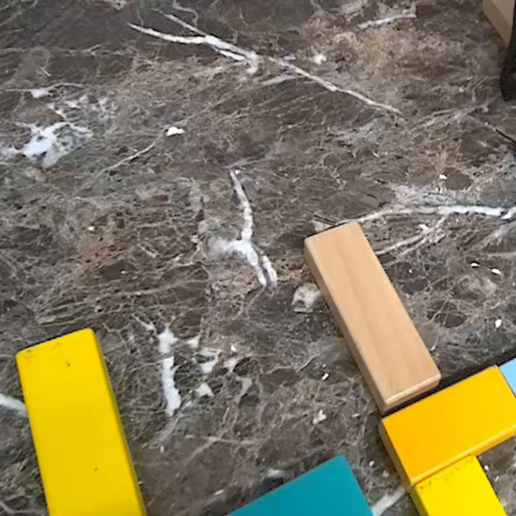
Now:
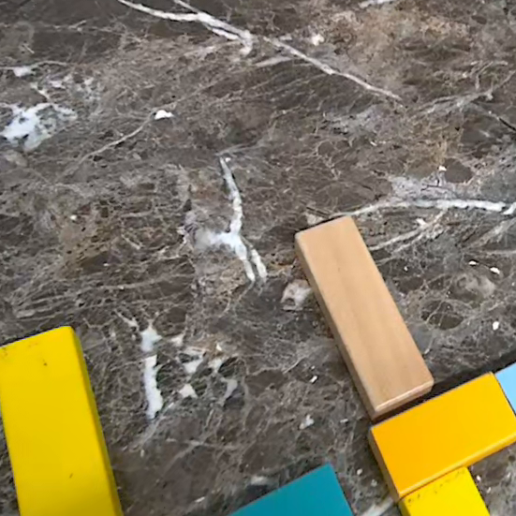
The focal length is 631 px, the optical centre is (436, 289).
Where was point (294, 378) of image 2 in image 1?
[306, 376]
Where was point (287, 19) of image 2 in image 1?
[290, 40]
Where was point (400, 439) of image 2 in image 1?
[410, 431]
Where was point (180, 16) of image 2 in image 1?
[188, 39]
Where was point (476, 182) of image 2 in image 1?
[475, 189]
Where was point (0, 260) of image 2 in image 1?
[22, 270]
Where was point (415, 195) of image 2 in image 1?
[417, 202]
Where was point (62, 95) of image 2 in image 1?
[77, 114]
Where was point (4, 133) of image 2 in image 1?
[23, 151]
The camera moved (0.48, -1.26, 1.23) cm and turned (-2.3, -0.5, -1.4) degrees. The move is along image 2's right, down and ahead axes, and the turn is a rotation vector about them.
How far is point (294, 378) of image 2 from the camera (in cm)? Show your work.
In image 1: (306, 376)
Lens distortion: small, but non-square pixels can throw off triangulation
Estimated depth ~ 27.8 cm
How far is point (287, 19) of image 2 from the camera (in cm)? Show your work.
In image 1: (290, 40)
Lens distortion: small, but non-square pixels can throw off triangulation
Estimated depth ~ 37.8 cm
